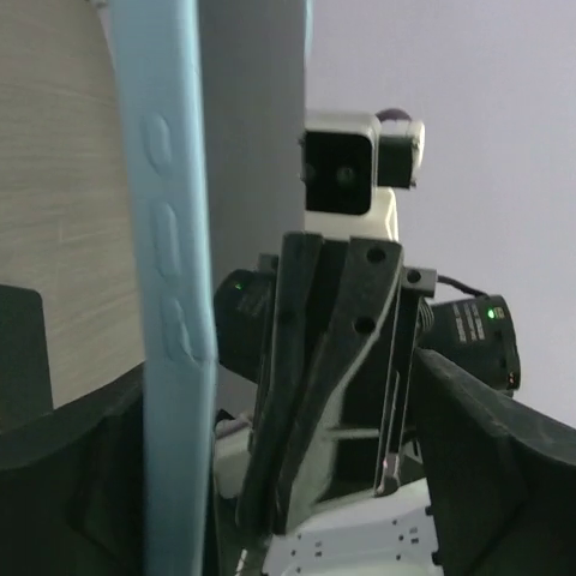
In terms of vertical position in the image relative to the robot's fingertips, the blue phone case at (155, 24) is further up.
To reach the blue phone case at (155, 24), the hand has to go left.
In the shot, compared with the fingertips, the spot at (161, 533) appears lower.
